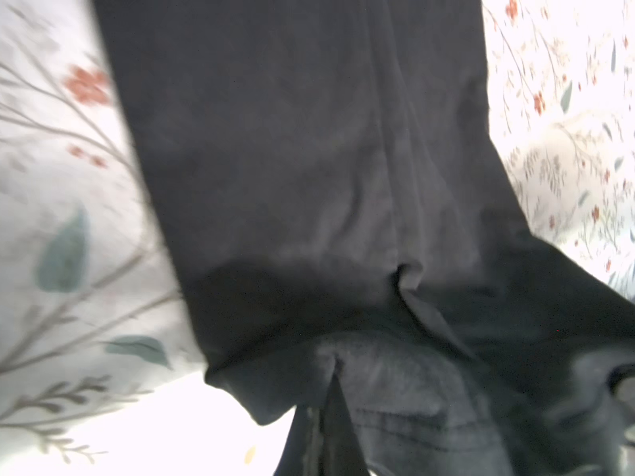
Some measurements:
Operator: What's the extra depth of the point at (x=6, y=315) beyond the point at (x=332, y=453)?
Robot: About 0.031 m further away.
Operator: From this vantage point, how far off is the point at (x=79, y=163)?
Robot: 0.098 m from the camera.
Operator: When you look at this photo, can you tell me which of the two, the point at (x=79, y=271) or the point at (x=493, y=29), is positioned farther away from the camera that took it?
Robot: That would be the point at (x=493, y=29).
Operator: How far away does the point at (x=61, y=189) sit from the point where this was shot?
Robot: 0.097 m.
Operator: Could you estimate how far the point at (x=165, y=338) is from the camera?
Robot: Approximately 0.116 m.
